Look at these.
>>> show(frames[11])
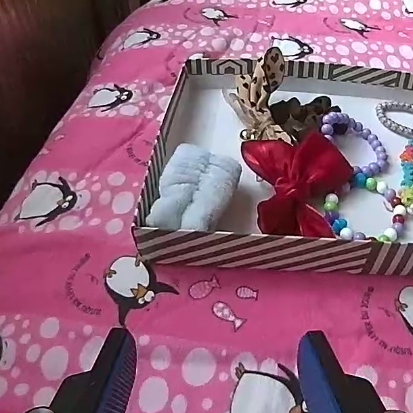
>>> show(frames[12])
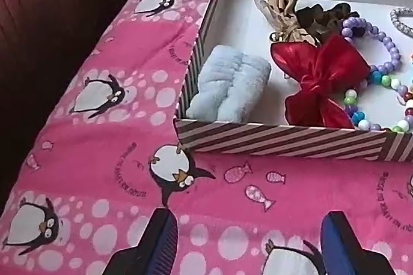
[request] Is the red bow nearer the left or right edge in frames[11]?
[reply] right
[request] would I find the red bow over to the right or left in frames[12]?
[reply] right
